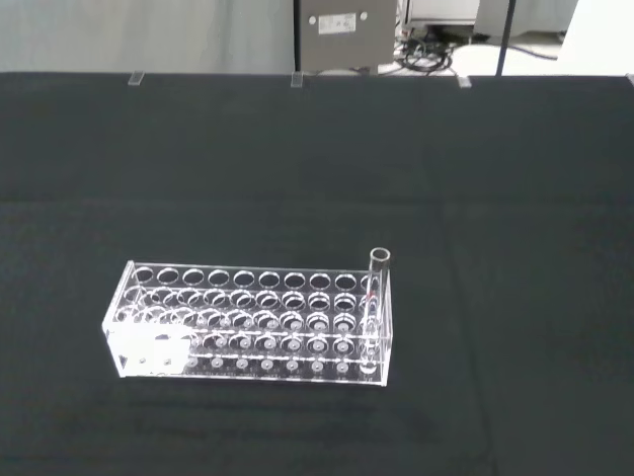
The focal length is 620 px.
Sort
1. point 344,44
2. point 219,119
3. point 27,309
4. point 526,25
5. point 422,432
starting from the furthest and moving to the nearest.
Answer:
point 526,25, point 344,44, point 219,119, point 27,309, point 422,432

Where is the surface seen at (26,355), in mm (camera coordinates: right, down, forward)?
(-278, 113, 599)

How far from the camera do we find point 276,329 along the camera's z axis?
56.0 cm

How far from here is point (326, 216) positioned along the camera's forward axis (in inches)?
29.58

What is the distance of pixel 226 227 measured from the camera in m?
0.74

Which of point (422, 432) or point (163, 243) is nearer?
point (422, 432)

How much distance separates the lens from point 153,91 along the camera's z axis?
3.193 ft

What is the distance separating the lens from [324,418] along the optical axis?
21.56 inches

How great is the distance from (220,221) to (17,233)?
233 millimetres

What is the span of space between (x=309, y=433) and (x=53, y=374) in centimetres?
24.8

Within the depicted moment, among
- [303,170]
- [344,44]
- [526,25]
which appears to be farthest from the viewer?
[526,25]

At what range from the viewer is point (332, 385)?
0.57m

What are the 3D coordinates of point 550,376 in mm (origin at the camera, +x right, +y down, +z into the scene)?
(218, 130, 581)

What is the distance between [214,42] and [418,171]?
1.10 metres

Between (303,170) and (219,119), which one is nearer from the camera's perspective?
(303,170)

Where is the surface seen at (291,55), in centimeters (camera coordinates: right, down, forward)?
(-7.6, -53.9, 183.0)

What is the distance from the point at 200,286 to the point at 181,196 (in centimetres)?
21.5

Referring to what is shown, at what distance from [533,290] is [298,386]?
276 millimetres

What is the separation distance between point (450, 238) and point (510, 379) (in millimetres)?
197

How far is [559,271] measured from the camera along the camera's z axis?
68.3 centimetres

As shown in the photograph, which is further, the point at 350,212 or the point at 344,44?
the point at 344,44

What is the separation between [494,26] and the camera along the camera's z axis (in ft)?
8.29

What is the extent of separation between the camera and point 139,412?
1.814 feet
